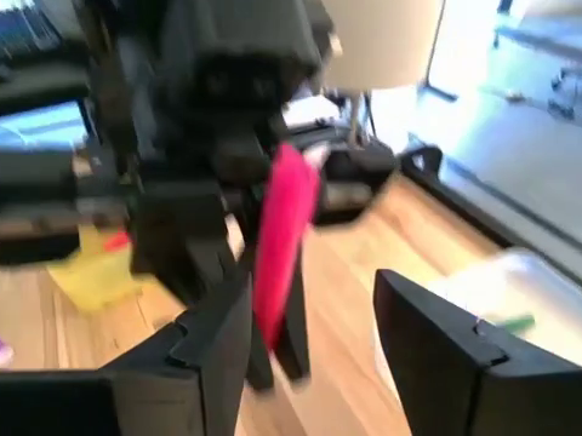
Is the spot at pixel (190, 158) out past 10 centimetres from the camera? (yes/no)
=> yes
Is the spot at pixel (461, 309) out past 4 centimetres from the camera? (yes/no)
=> yes
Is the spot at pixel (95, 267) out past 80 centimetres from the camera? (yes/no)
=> no
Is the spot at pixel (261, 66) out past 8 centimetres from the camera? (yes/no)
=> yes
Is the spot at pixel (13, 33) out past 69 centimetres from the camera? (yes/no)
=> yes
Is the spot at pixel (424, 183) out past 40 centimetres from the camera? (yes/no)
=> yes
